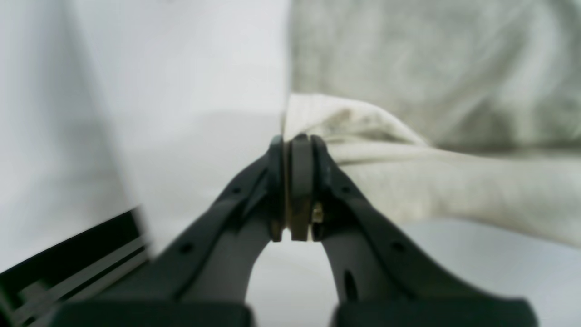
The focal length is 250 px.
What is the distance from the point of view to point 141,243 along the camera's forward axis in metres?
0.98

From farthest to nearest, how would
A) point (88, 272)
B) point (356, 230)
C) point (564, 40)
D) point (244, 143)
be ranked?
point (88, 272) → point (244, 143) → point (564, 40) → point (356, 230)

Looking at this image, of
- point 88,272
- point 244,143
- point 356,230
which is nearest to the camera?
point 356,230

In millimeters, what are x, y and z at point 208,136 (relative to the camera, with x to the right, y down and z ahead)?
(-86, -29, 243)

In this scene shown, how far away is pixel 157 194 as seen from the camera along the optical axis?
11.22 inches

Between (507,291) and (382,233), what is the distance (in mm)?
179

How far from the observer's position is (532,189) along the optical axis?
0.15 m

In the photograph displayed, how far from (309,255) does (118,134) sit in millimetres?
258

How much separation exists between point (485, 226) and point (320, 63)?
162 mm

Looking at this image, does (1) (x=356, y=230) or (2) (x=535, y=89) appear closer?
(1) (x=356, y=230)

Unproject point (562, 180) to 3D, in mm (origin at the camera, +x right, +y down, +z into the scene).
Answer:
(156, 9, 142)

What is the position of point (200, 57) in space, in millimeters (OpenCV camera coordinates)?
(-87, -100, 227)

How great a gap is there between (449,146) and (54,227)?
0.54m

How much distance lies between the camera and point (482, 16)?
0.458 feet

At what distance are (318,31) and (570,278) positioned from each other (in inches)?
9.33

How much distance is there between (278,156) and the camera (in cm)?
10.0

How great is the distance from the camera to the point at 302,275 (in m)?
0.25

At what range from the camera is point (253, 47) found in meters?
0.21

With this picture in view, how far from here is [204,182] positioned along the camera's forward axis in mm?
256

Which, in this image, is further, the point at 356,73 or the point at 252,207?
the point at 356,73

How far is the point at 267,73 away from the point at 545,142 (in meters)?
0.19

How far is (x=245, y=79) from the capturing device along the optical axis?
0.709ft

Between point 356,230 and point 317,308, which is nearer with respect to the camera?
point 356,230
